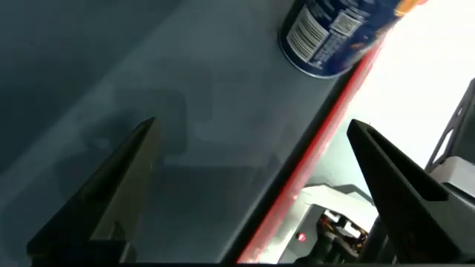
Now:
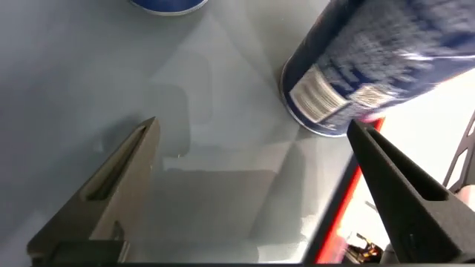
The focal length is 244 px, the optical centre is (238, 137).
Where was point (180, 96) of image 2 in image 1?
[197, 40]
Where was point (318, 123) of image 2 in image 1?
[308, 62]
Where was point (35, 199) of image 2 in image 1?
[78, 108]
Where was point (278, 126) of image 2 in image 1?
[276, 70]
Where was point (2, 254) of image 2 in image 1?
[53, 145]
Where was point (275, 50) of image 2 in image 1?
[278, 10]
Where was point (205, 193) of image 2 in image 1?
[213, 115]
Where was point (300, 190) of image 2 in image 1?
[291, 119]
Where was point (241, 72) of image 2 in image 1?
[248, 26]
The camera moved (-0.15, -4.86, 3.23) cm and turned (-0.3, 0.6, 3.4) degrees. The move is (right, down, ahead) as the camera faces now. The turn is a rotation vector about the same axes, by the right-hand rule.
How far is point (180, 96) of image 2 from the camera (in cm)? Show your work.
Match in image 1: (197, 40)
Lens distortion: small
Corrected for the turn = (197, 40) rotated by (0.3, -0.6, -3.4) degrees = (189, 41)
Disparity in y = 41 - 96 = -55 px
Pixels from centre = 41 - 137 = -96 px
Depth = (focal length · move down - pixels from centre · move ahead) / disparity = (244 · (-4.86) - (-96) · 3.23) / (-55) = (-1185.84 - (-310.08)) / (-55) = -875.76 / (-55) = 15.9 cm
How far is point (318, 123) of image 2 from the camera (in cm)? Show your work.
Match in image 1: (308, 62)
Lens distortion: small
Corrected for the turn = (308, 62) rotated by (0.3, -0.6, -3.4) degrees = (301, 57)
Disparity in y = 57 - 123 = -66 px
Pixels from centre = 57 - 137 = -80 px
Depth = (focal length · move down - pixels from centre · move ahead) / disparity = (244 · (-4.86) - (-80) · 3.23) / (-66) = (-1185.84 - (-258.4)) / (-66) = -927.44 / (-66) = 14.1 cm
